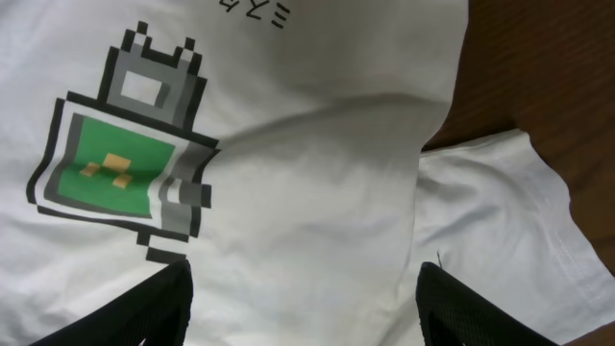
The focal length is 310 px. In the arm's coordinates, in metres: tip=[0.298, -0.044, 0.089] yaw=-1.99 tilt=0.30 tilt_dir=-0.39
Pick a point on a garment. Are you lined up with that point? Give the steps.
Garment: at (240, 123)
Going straight down, the gripper lands at: (307, 208)
Offset right in the picture ≈ -0.041 m
Offset up in the picture ≈ 0.052 m
Picture right, in the arm's axes = (cos(yaw), sin(yaw)) = (cos(-1.99), sin(-1.99)) = (-0.407, -0.913)
Picture up, in the arm's axes = (-sin(yaw), cos(yaw)) = (0.913, -0.407)
Move = offset right × picture right + offset up × picture up = -0.041 × (-0.407, -0.913) + 0.052 × (0.913, -0.407) = (0.064, 0.016) m
Target = tip + move = (0.298, -0.044) + (0.064, 0.016) = (0.362, -0.028) m
Length of the move = √(0.064² + 0.016²) = 0.066 m
Lined up (within 0.02 m)? 0.066 ≥ 0.02, so no
